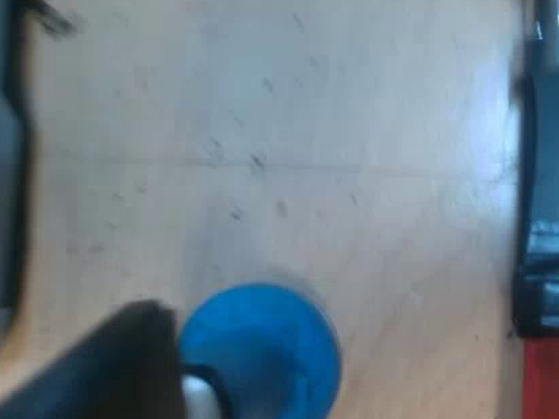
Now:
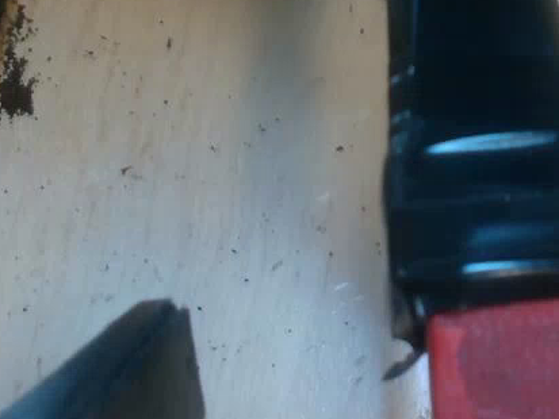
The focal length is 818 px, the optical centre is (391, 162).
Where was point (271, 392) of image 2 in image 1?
[380, 108]
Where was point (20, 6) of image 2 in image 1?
out of view
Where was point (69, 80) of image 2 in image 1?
out of view
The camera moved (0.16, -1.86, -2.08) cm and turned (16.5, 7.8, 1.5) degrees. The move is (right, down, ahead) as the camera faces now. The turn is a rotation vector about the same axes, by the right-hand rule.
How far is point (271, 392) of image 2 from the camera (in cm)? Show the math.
In image 1: (380, 108)
Lens distortion: small
Corrected for the turn = (380, 108) rotated by (-16.5, -7.8, -1.5) degrees = (267, 350)
Shift in y = 350 - 392 = -42 px
Pixels from centre = 350 - 162 = 188 px
Depth = (focal length · move down - pixels from centre · move ahead) / shift = (818 · (-1.86) - 188 · (-2.08)) / (-42) = (-1521.48 - (-391.04)) / (-42) = -1130.44 / (-42) = 26.9 cm
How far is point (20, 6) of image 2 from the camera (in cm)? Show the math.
In image 1: out of view, so can't triangulate
Estimated depth ≈ 32.1 cm
